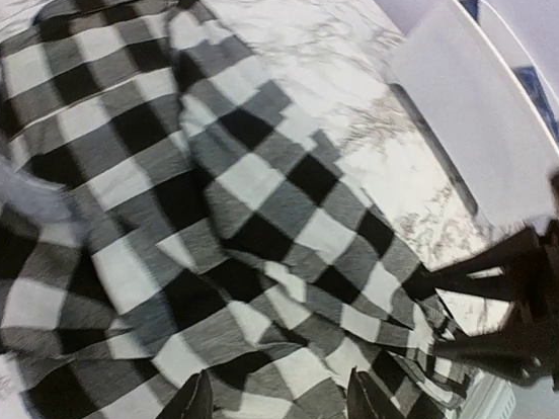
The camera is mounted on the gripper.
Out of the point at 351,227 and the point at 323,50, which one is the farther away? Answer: the point at 323,50
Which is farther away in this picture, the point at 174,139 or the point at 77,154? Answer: the point at 174,139
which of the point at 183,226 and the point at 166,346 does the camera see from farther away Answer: the point at 183,226
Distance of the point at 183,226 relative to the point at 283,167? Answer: 3.8 in
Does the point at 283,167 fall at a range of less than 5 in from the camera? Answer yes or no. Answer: no
